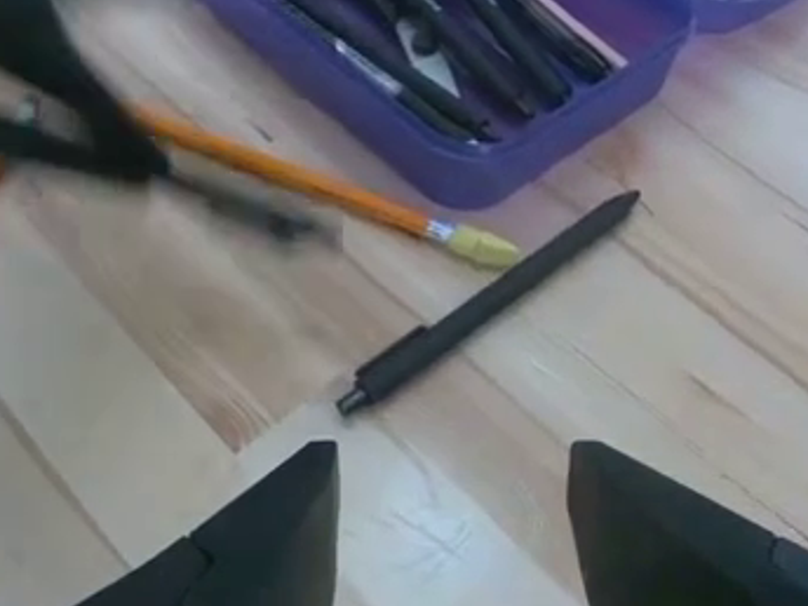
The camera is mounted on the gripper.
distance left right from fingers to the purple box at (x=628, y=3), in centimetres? 9.3 centimetres right
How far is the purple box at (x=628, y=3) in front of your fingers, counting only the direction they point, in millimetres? 263 millimetres
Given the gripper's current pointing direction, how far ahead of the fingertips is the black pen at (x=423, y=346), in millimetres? 141 millimetres
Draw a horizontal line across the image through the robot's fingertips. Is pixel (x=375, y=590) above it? no
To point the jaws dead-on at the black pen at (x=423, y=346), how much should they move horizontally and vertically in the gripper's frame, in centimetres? 0.1 centimetres right, 3.5 centimetres down
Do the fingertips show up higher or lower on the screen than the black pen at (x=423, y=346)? lower
